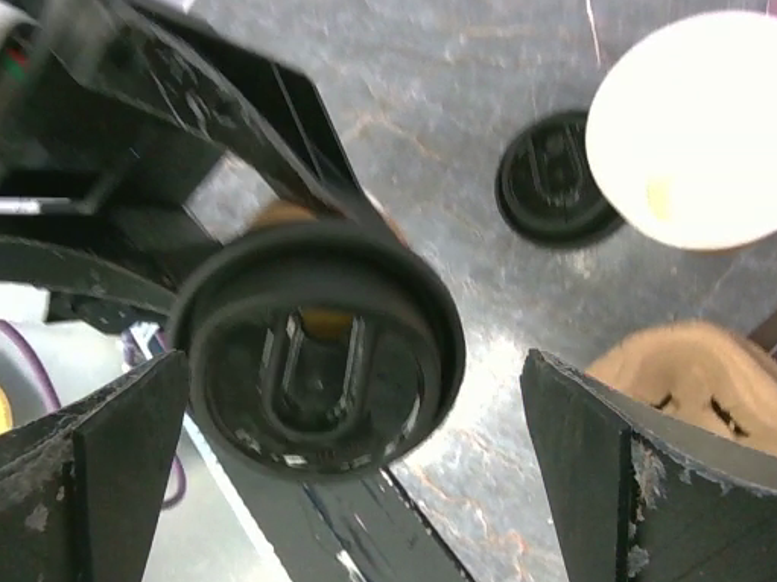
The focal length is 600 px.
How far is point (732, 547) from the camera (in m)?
0.065
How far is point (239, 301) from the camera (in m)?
0.152
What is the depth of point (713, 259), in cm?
32.5
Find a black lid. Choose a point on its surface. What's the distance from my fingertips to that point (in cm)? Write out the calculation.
Where the fingertips would meet: at (354, 363), depth ≈ 14.9 cm
Black lid: at (552, 202), depth ≈ 35.9 cm
Forward = object depth - fingertip depth = 35.9 - 14.9 = 21.0 cm
Right of the fingertips ≈ 11.7 cm
Down from the fingertips ≈ -6.8 cm
Straight-line distance = √(forward² + right² + down²) = √(21.0² + 11.7² + (-6.8)²) = 25.0 cm
